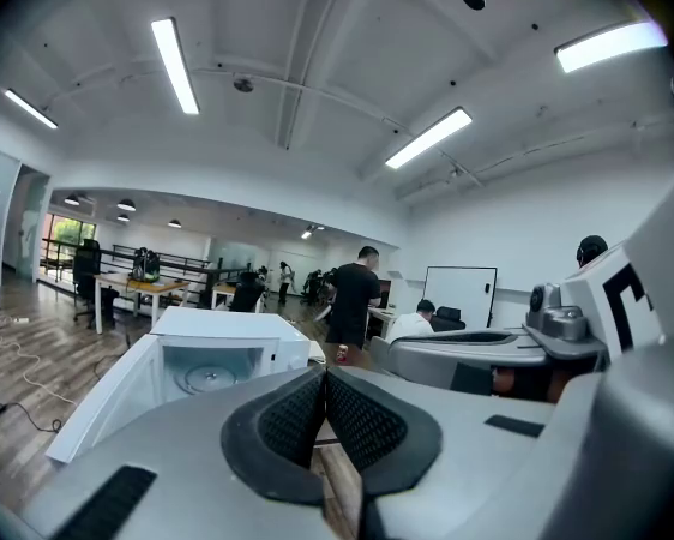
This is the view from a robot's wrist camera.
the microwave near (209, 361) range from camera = 0.54 metres.
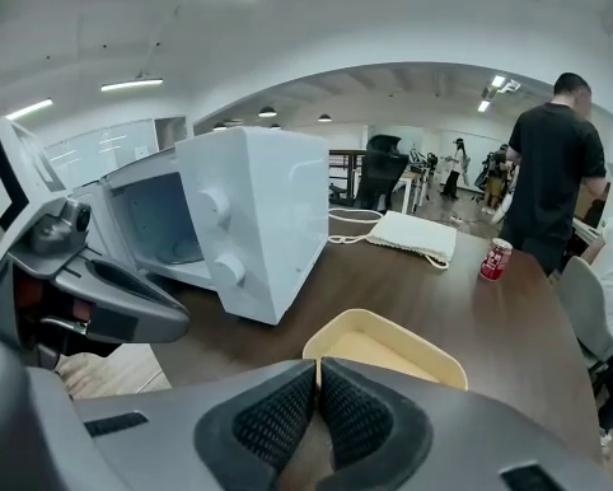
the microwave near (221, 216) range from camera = 0.18 metres.
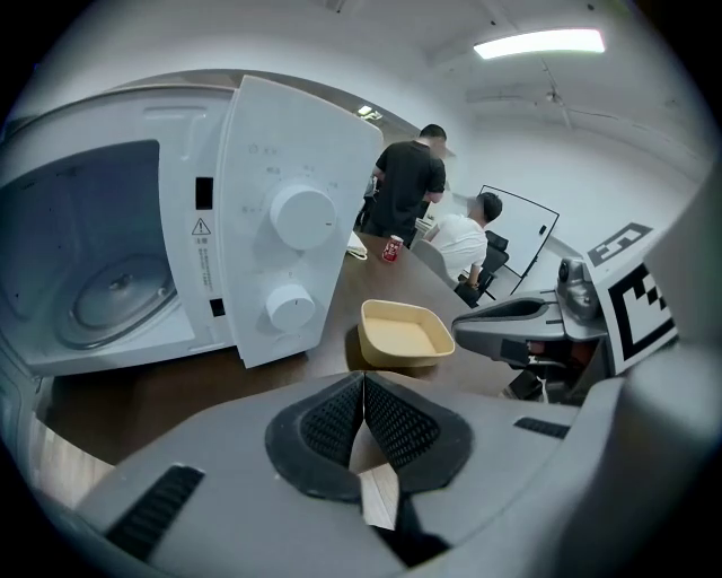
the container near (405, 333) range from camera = 0.32 metres.
